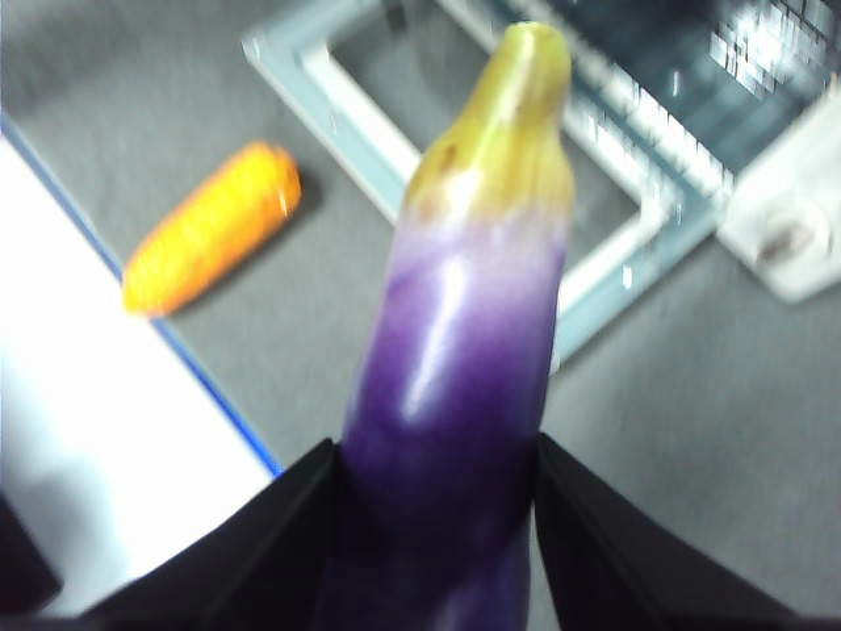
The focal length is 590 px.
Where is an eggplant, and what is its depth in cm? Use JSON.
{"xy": [430, 546], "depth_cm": 9.8}
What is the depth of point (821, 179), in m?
0.291
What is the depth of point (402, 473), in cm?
9.8
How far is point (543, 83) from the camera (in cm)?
10.9
